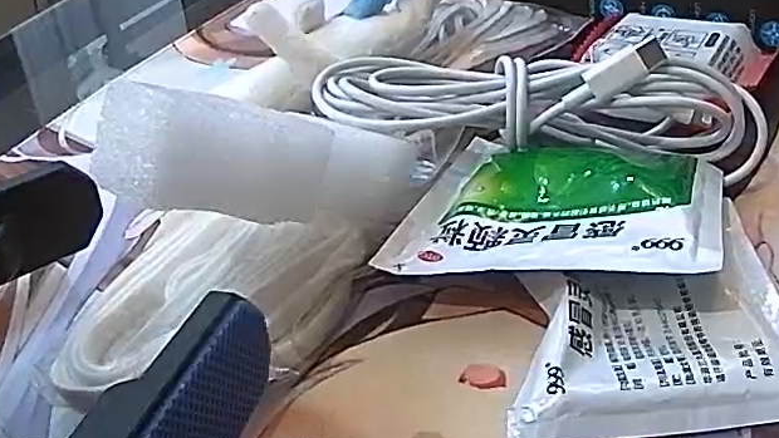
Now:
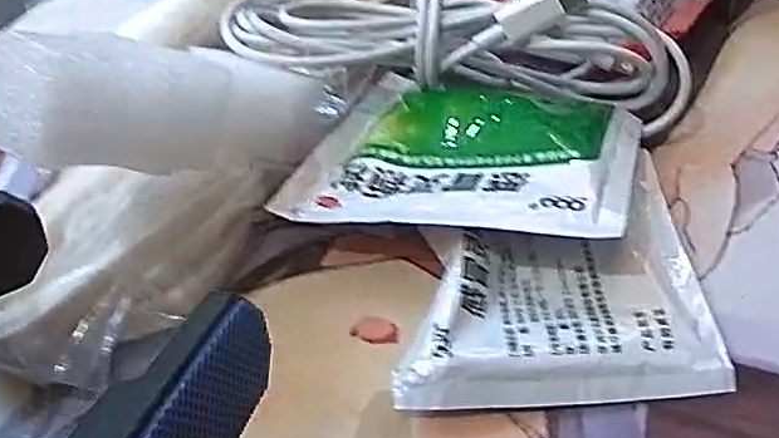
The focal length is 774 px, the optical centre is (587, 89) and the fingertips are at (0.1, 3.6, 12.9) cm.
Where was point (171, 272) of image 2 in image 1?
[278, 327]
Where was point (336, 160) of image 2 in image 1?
[433, 218]
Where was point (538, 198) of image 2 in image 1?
[638, 241]
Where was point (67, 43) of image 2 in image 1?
[175, 94]
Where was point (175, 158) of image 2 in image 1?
[280, 208]
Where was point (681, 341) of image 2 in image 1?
out of view
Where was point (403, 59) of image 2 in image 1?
[492, 121]
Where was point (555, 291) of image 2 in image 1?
[656, 330]
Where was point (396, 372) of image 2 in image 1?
[511, 411]
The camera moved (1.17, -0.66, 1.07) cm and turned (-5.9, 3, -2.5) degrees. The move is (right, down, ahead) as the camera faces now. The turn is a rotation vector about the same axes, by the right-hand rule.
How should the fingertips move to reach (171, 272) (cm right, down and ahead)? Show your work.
Same point in image 1: (278, 327)
Lens distortion: too large to triangulate
Depth ≈ 15.5 cm
Right of the camera ≈ -9.5 cm
Down from the camera ≈ 4.2 cm
From the fingertips = (right, down, depth) − fingertips = (-9.5, 4.2, 15.5) − (0.1, 3.6, 12.9) = (-9.6, 0.6, 2.6) cm
If I closed now, would that point be between the fingertips? no
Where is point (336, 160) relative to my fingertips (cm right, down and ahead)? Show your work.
Same point in image 1: (433, 218)
Lens distortion: too large to triangulate
Depth ≈ 19.1 cm
Right of the camera ≈ -6.5 cm
Down from the camera ≈ 1.8 cm
From the fingertips = (right, down, depth) − fingertips = (-6.5, 1.8, 19.1) − (0.1, 3.6, 12.9) = (-6.6, -1.8, 6.2) cm
If I closed now, would that point be between the fingertips? no
